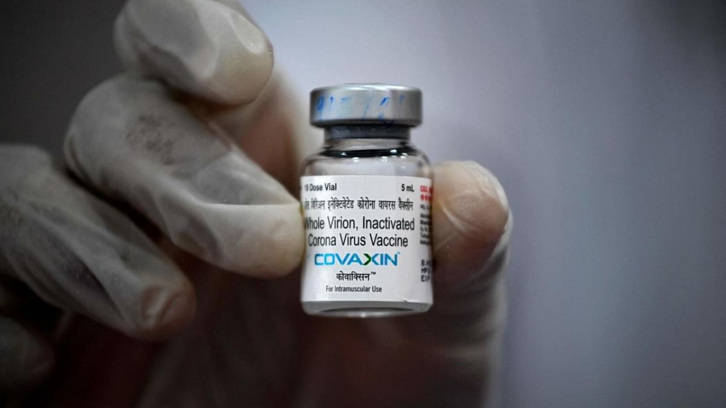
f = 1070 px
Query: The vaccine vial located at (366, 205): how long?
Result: Approx. 41 mm.
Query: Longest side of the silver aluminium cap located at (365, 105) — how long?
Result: Approx. 20 mm.
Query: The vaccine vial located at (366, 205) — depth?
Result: Approx. 186 mm.
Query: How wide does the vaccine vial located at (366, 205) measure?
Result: Approx. 22 mm.
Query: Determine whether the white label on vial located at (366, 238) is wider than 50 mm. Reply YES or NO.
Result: NO.
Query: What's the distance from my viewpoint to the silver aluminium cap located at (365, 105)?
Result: Approx. 190 mm.
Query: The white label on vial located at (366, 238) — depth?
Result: Approx. 185 mm.
